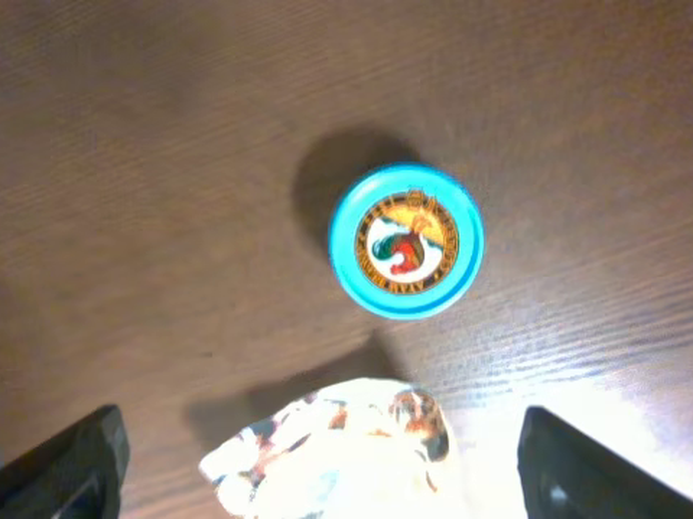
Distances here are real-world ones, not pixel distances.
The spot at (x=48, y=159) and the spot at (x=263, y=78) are 12.5 cm apart.
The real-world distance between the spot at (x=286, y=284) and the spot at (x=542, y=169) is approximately 15.0 cm.
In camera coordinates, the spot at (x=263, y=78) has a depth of 24.3 cm.
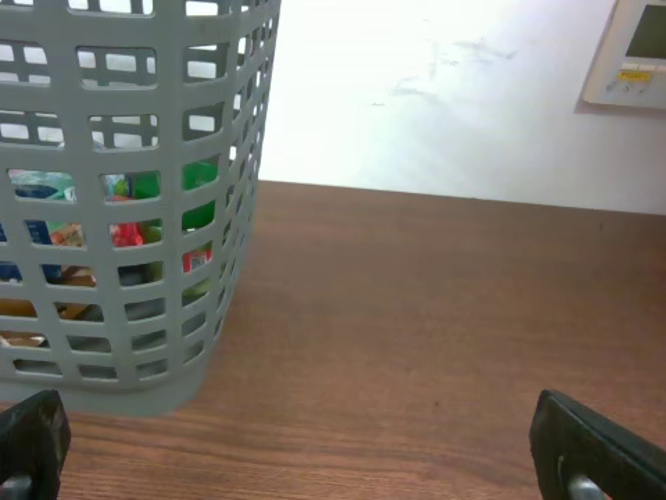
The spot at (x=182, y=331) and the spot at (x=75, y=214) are 9.5 cm apart.
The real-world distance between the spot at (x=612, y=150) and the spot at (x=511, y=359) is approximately 38.9 cm.
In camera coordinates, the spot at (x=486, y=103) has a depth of 56.8 cm.
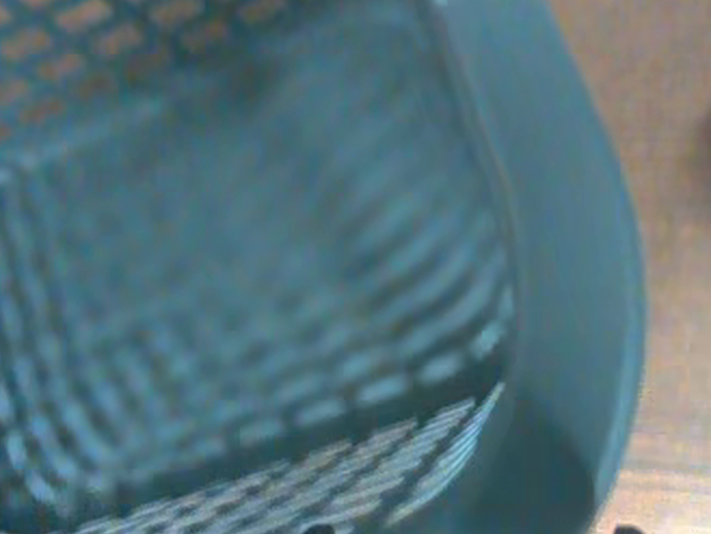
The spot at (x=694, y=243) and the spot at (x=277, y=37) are 25.7 cm apart.
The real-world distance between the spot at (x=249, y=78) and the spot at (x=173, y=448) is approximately 21.6 cm.
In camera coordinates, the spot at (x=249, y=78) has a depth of 42.3 cm.
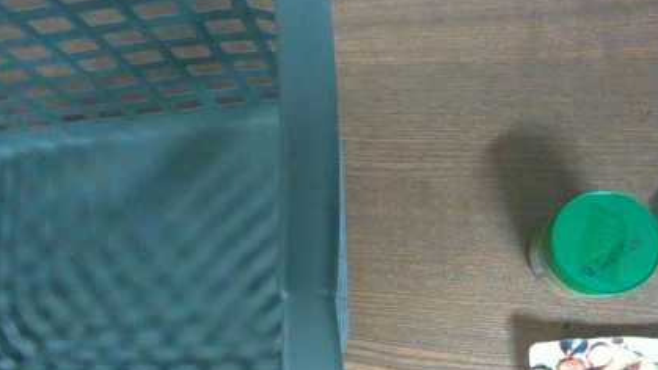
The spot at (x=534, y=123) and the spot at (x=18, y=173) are 46.7 cm apart.
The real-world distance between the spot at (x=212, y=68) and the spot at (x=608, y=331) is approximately 35.8 cm.
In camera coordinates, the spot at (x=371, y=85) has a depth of 45.7 cm.
